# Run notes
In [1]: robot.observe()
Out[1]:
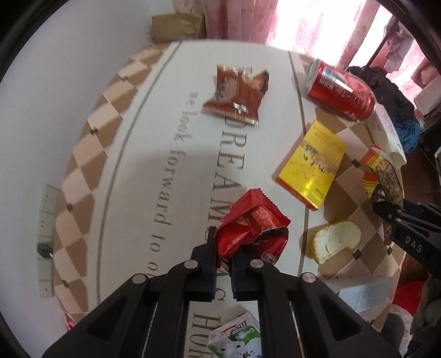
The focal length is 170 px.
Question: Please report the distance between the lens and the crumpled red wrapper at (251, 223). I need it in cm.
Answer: Roughly 9.5 cm

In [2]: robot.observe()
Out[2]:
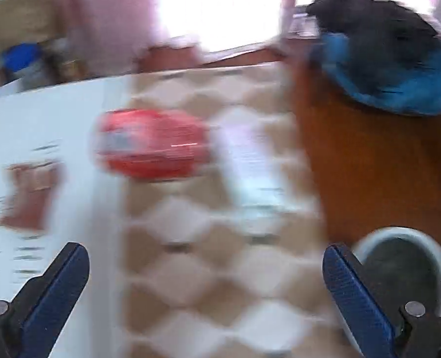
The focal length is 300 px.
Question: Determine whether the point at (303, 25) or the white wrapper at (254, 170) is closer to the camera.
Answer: The white wrapper at (254, 170)

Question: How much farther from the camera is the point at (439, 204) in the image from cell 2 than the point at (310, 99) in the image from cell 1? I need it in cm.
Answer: 58.0 cm

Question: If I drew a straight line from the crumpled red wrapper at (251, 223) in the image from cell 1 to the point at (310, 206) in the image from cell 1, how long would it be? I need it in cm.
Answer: Roughly 9.8 cm

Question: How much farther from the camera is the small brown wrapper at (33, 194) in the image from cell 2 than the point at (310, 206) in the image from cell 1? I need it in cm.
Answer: 12.8 cm

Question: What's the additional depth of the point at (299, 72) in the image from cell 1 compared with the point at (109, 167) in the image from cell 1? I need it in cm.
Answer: Roughly 4.1 cm

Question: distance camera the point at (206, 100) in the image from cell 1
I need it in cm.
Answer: Roughly 20.4 cm

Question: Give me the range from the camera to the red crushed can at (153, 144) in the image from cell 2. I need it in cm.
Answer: Roughly 28.0 cm

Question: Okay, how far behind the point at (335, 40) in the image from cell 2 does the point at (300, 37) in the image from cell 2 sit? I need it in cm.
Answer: Roughly 29.4 cm

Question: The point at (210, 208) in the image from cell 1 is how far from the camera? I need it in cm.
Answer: Roughly 16.7 cm

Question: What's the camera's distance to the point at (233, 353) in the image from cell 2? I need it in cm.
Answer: Roughly 24.2 cm

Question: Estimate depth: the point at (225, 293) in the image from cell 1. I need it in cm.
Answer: Roughly 14.3 cm

